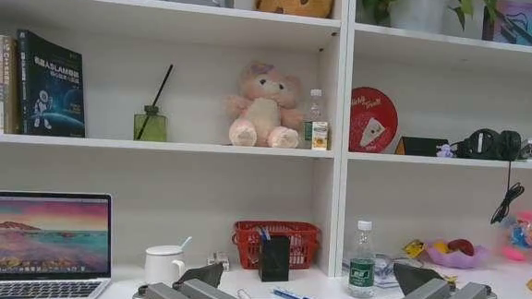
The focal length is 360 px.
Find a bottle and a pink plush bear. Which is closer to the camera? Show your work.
Bottle: at (362, 265), depth ~ 82.4 cm
Pink plush bear: at (268, 117), depth ~ 104.2 cm
Compare the depths: 82.4 < 104.2
Answer: bottle
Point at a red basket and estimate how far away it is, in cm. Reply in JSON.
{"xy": [302, 234], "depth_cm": 103.0}
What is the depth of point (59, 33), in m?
1.04
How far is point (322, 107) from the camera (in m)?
1.04
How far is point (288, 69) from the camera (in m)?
1.17
